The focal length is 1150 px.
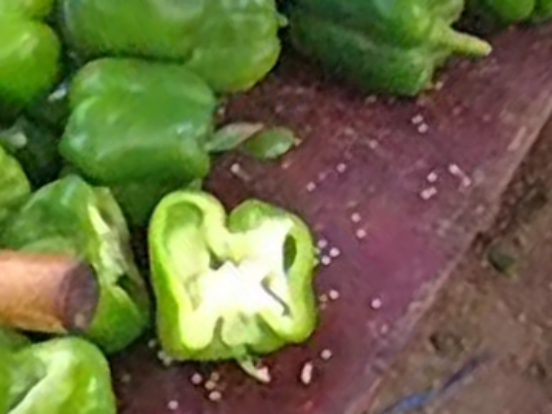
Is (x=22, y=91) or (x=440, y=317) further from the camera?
(x=440, y=317)

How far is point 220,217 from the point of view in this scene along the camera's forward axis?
0.631 meters

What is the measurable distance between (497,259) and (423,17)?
1.283 ft

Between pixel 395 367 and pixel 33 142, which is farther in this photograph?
pixel 395 367

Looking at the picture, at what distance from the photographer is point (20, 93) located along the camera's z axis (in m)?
0.671

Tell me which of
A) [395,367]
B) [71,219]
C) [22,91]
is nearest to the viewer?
[71,219]

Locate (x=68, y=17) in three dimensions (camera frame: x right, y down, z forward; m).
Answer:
(-0.121, -0.110, 0.670)

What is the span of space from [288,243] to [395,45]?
7.13 inches

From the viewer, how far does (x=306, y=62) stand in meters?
0.780

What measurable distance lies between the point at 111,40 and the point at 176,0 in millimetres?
44

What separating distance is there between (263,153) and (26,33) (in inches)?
6.97

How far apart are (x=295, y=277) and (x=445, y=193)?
136 millimetres

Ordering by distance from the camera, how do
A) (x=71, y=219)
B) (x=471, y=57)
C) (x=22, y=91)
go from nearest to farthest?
(x=71, y=219), (x=22, y=91), (x=471, y=57)

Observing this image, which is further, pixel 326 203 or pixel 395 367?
pixel 395 367

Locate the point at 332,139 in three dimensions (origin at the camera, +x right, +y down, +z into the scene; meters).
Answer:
(0.037, -0.044, 0.751)

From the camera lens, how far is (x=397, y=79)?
0.765 meters

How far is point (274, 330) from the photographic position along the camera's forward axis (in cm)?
60.7

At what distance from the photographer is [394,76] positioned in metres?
0.770

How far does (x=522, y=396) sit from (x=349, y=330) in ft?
1.264

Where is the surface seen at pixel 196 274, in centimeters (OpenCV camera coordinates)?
(-4.3, 3.6, 62.1)

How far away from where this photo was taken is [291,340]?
0.611 meters

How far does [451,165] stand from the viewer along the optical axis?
2.385 ft

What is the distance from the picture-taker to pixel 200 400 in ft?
2.020
